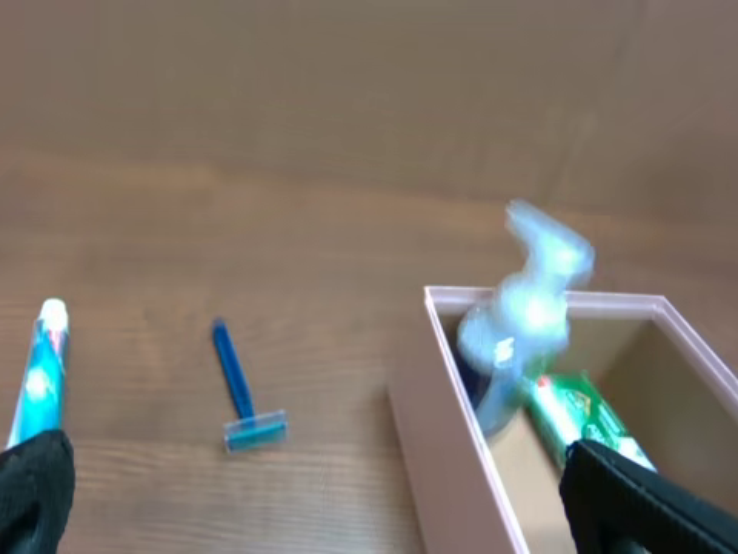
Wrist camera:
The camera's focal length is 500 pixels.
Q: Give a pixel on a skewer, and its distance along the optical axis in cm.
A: not in view
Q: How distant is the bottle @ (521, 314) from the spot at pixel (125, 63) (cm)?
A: 47.0
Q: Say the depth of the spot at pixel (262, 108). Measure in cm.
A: 55.6
